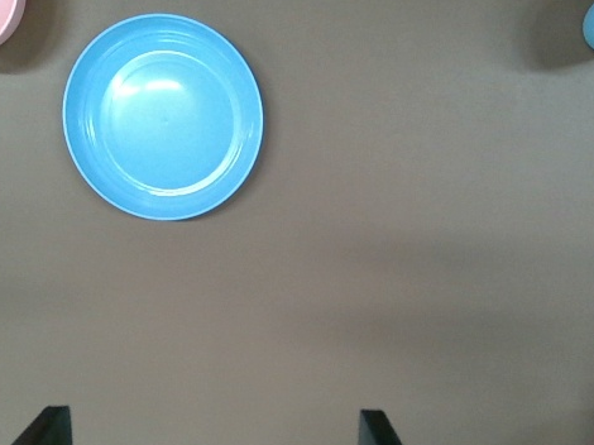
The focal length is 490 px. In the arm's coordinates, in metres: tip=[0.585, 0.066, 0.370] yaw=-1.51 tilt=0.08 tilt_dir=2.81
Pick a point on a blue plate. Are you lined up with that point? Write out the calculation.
Blue plate: at (163, 109)
Going straight down, the gripper lands at: (248, 234)
Error right in the picture ≈ -0.084 m
Error up in the picture ≈ 0.131 m
Picture right, in the arm's axes = (cos(yaw), sin(yaw)) = (cos(-1.51), sin(-1.51)) = (0.061, -0.998)
Picture up, in the arm's axes = (-sin(yaw), cos(yaw)) = (0.998, 0.061)
Move = error right × picture right + error up × picture up = -0.084 × (0.061, -0.998) + 0.131 × (0.998, 0.061) = (0.126, 0.092) m
Target = tip + move = (0.585, 0.066) + (0.126, 0.092) = (0.711, 0.158) m
Distance to move = √(0.126² + 0.092²) = 0.156 m
Lined up (within 0.02 m)? 0.156 ≥ 0.02, so no
